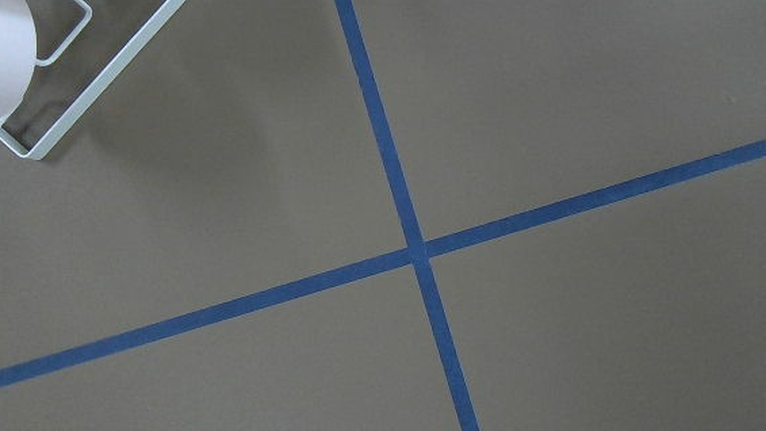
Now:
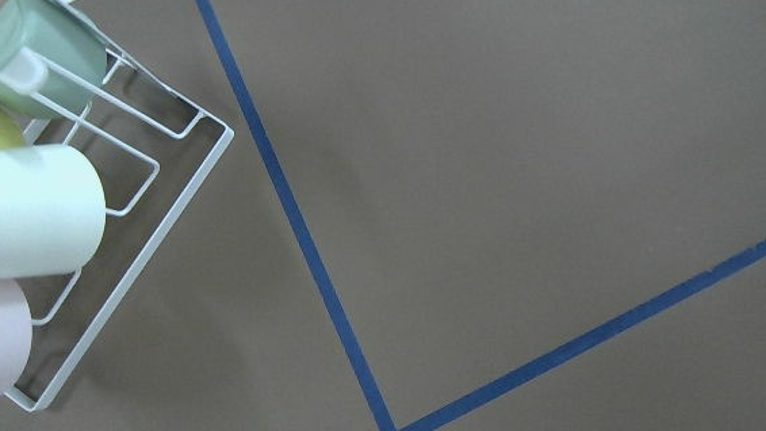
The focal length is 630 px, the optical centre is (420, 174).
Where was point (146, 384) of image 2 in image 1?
[155, 151]
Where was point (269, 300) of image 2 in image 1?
[302, 83]
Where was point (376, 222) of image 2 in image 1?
[434, 18]
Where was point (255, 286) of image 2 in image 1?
[288, 66]
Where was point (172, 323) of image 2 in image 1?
[190, 91]
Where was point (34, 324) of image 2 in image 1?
[35, 63]
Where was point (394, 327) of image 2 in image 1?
[437, 135]
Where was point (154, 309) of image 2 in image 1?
[172, 73]
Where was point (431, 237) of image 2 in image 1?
[493, 45]
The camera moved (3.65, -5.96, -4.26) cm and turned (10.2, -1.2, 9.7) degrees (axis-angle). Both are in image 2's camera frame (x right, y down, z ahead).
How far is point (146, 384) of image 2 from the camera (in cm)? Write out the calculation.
In image 1: (155, 151)
Lens distortion: small
Without the rotation = (155, 151) rotated by (-10.2, 1.2, -9.7) degrees = (176, 307)
Shift in y = 307 − 384 = -77 px
Pixels from centre = 307 − 174 = 133 px
Depth = (focal length × move down − pixels from centre × move ahead) ÷ shift = (630 × (-5.96) − 133 × (-4.26)) ÷ (-77) = (-3754.8 − (-566.58)) ÷ (-77) = -3188.22 ÷ (-77) = 41.4 cm
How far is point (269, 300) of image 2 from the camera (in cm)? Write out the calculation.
In image 1: (302, 83)
Lens distortion: small
Without the rotation = (302, 83) rotated by (-10.2, 1.2, -9.7) degrees = (312, 215)
Shift in y = 215 − 300 = -85 px
Pixels from centre = 215 − 174 = 41 px
Depth = (focal length × move down − pixels from centre × move ahead) ÷ shift = (630 × (-5.96) − 41 × (-4.26)) ÷ (-85) = (-3754.8 − (-174.66)) ÷ (-85) = -3580.14 ÷ (-85) = 42.1 cm
